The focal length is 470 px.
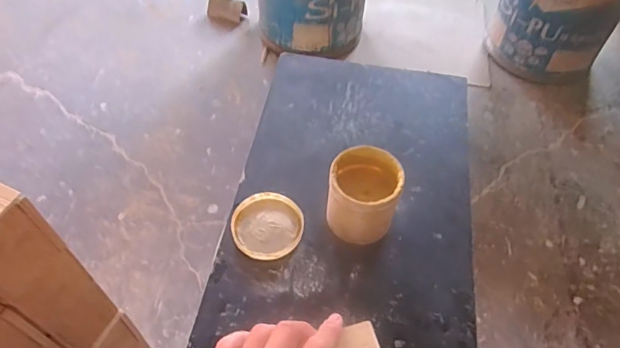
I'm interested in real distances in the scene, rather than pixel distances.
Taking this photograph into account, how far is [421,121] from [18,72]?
1115mm

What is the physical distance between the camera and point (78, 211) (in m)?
1.009

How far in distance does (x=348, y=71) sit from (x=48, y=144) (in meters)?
0.780

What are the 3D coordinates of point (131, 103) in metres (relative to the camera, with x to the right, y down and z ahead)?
(-0.452, -0.178, 1.202)

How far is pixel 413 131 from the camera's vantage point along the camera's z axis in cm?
67.6

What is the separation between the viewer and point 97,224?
0.986 meters

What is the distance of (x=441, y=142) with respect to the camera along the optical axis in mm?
664

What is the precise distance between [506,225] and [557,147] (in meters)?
0.290

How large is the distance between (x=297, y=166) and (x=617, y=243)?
0.772 m

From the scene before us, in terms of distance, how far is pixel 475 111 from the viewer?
3.996 ft

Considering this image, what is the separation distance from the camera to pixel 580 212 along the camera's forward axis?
1.044 meters

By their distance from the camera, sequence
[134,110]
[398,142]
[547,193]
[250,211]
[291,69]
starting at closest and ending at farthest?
[250,211]
[398,142]
[291,69]
[547,193]
[134,110]

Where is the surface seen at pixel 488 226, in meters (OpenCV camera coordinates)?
(0.380, 0.111, 1.011)

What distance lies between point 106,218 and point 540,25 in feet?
3.680

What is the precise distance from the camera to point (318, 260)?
551 mm

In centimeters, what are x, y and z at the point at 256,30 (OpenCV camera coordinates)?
(-15.6, -41.8, 137.7)

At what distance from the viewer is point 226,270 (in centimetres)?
53.6

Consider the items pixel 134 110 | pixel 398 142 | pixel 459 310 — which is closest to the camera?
pixel 459 310

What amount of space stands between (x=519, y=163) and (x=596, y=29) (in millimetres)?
410

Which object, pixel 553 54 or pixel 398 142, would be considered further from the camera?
pixel 553 54

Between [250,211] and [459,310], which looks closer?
[459,310]

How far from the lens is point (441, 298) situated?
20.78 inches

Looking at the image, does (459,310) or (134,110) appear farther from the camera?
(134,110)
